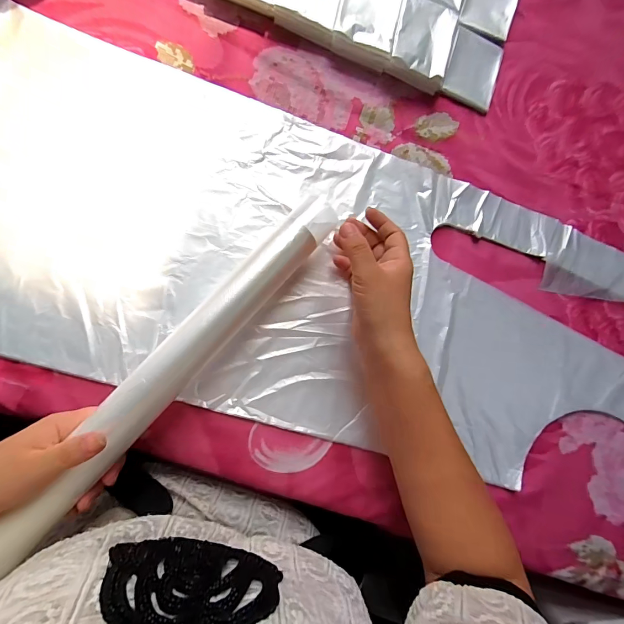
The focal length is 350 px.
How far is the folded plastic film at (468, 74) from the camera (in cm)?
40.5
